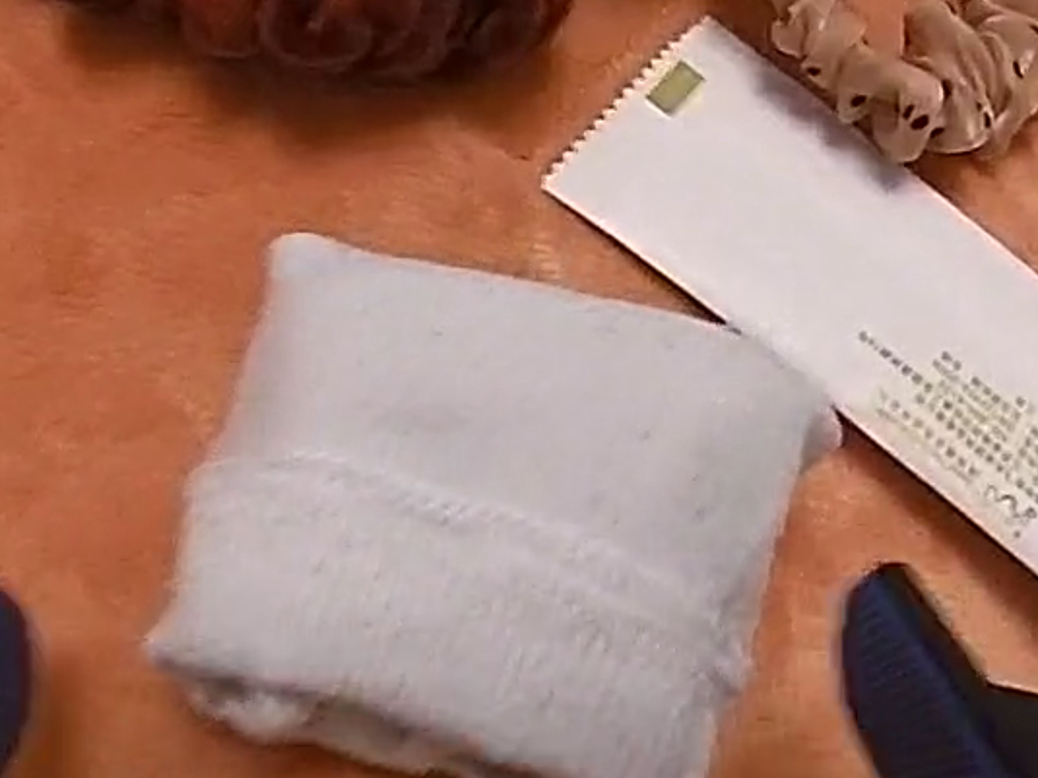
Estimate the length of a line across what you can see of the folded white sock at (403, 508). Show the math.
Physical span ≈ 5.9 cm
Edge pixels: (207, 455), (761, 606)
Apparent span = √((761 - 207)² + (606 - 455)²) = 574 px
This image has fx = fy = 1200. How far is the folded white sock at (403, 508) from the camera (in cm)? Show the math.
Distance = focal length × physical span / apparent span = 1200 × 5.9 / 574 = 12.3 cm
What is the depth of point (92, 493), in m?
0.139
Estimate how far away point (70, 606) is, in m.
0.134
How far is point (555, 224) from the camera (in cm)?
16.5
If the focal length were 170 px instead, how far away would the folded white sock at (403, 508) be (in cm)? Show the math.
Distance = focal length × physical span / apparent span = 170 × 5.9 / 574 = 1.7 cm
